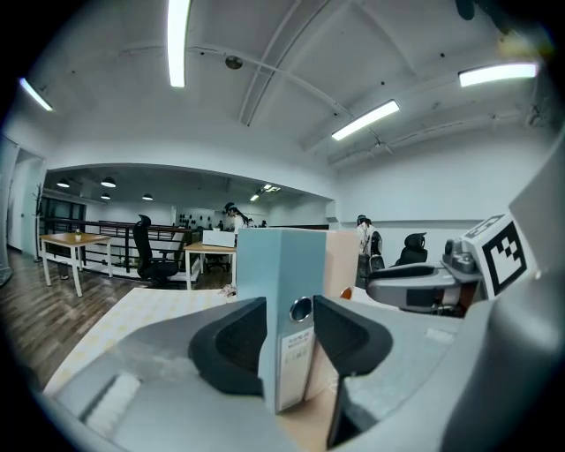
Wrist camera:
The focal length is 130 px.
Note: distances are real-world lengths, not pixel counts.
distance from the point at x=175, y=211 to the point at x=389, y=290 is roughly 6.53 metres
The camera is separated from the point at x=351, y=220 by 3.22 metres.
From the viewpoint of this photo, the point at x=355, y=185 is 3.14 metres away.
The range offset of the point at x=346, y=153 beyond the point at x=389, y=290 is 2.82 metres.
